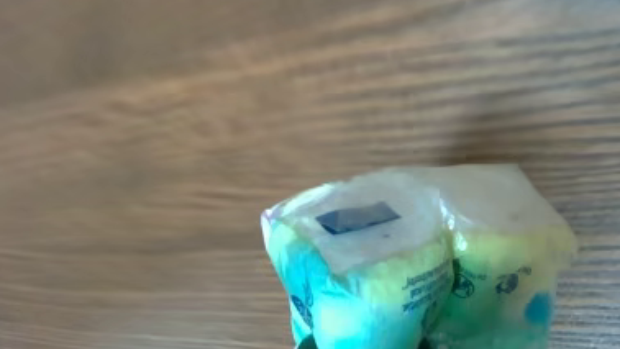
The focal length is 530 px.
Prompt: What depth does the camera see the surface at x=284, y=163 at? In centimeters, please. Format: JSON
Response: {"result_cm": 20.9}

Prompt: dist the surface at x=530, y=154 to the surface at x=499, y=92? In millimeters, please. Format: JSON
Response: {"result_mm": 22}

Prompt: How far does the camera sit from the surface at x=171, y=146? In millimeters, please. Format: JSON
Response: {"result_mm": 238}

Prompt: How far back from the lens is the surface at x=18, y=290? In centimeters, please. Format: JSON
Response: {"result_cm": 31.4}

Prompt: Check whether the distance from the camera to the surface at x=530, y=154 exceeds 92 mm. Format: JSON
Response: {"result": true}

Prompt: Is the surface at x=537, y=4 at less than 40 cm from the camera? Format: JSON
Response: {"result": true}

